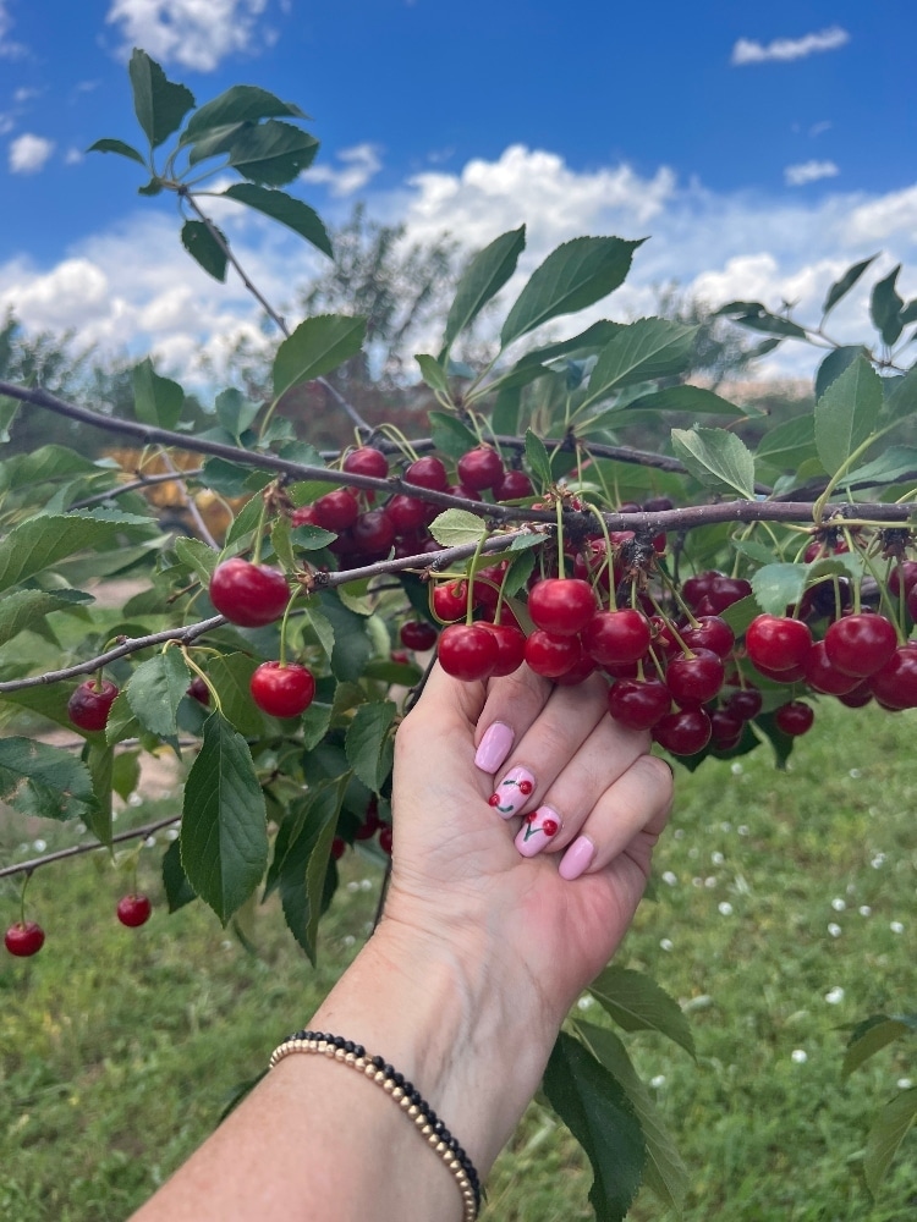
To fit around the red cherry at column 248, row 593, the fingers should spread 2 cm.
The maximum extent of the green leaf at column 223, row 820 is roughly 6 cm.
